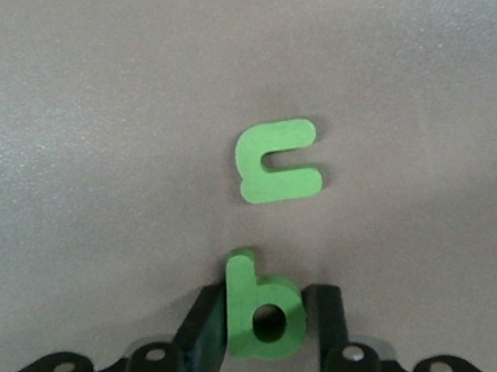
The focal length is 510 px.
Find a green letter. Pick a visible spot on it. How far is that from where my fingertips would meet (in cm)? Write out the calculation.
Where the fingertips would meet: pixel (269, 332), depth ≈ 16.4 cm
Green letter: pixel (266, 311), depth ≈ 15.7 cm
Ahead = object depth - fingertip depth = 15.7 - 16.4 = -0.7 cm
Right of the fingertips ≈ -0.1 cm
Down from the fingertips ≈ -0.9 cm
Straight-line distance = √(ahead² + right² + down²) = √((-0.7)² + (-0.1)² + (-0.9)²) = 1.1 cm
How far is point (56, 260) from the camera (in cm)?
15.4
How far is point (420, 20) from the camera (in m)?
0.153
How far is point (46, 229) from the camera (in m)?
0.153
